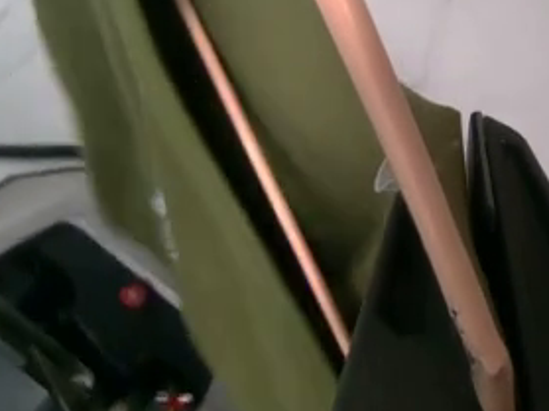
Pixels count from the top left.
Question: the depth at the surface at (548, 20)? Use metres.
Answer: 1.231 metres.

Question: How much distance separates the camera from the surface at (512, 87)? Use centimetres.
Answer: Its depth is about 119.7 centimetres.

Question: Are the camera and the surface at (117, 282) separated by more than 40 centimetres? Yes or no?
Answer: yes

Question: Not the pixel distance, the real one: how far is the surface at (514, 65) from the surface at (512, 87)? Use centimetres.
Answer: The distance is about 4.9 centimetres.

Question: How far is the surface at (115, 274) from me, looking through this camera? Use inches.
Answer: Somewhere near 33.1 inches.

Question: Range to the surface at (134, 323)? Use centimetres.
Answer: Estimated at 82.9 centimetres.

